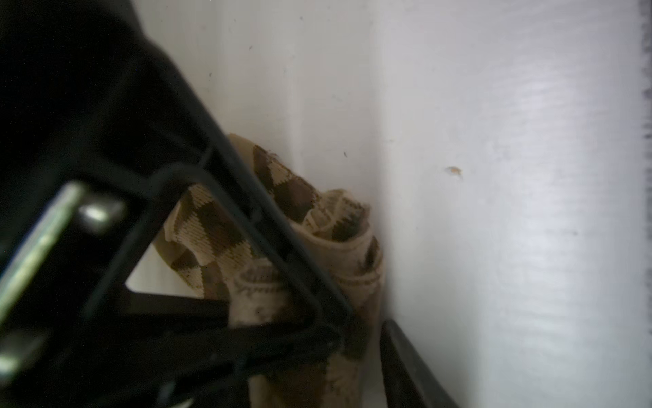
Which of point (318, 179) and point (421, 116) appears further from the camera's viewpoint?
point (318, 179)

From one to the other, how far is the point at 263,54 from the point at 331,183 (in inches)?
2.86

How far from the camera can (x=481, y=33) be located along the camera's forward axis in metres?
0.078

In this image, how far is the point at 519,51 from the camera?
0.242 ft

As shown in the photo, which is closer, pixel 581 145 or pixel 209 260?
pixel 581 145

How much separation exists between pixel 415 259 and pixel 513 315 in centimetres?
3.5

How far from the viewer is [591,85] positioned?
67 millimetres

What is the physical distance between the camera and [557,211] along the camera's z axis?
7.2cm

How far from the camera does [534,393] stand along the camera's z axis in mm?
78

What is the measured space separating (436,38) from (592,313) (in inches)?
3.89

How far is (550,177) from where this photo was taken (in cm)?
7.2

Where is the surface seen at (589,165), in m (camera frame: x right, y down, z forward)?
(0.080, -0.011, 0.069)

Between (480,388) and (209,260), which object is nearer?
(480,388)

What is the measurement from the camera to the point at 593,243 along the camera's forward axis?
6.9 cm

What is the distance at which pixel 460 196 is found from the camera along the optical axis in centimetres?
8.3

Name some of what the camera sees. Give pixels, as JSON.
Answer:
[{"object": "rolled argyle sock", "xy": [347, 254]}]

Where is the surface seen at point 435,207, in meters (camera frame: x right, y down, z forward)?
(0.042, 0.001, 0.087)

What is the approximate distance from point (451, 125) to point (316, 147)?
2.18 inches
